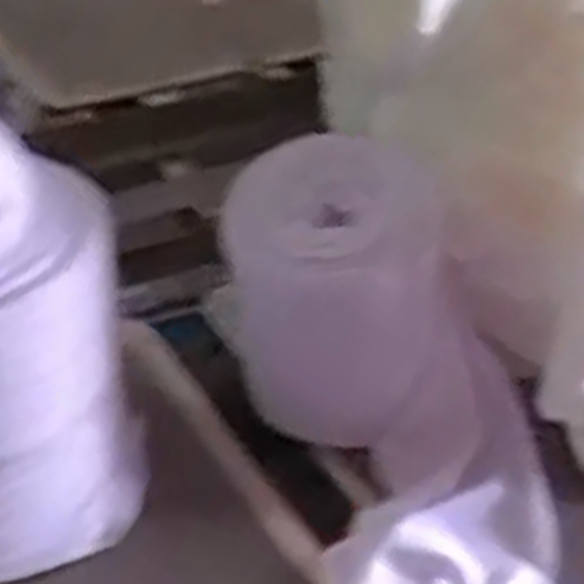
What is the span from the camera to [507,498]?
866 mm

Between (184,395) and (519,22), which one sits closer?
(519,22)

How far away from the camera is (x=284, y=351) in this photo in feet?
2.75

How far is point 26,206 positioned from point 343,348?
22.1 cm

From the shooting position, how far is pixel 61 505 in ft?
2.52

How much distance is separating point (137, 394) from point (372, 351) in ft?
0.66

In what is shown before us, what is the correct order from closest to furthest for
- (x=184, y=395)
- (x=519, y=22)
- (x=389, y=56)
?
1. (x=519, y=22)
2. (x=184, y=395)
3. (x=389, y=56)

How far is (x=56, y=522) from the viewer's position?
77.1cm

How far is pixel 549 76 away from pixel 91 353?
33.7cm

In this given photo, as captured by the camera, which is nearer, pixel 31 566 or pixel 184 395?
pixel 31 566

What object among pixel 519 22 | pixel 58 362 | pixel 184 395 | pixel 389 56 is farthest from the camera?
pixel 389 56

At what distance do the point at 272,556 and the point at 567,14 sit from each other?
0.40 metres

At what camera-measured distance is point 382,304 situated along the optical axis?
78.3 cm

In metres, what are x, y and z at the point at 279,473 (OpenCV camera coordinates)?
(-0.010, 0.143, 0.990)

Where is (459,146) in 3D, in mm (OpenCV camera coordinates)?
(109, -95, 823)

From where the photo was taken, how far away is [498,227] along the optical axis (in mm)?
826

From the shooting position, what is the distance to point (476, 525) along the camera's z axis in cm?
84.6

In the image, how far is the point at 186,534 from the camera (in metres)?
0.84

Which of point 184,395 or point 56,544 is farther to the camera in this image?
point 184,395

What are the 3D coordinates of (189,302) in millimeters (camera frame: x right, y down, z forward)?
(-85, 9, 1043)

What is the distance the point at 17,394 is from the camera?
0.72 meters

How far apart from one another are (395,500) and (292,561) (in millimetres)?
88

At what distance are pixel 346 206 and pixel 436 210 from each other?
0.196ft
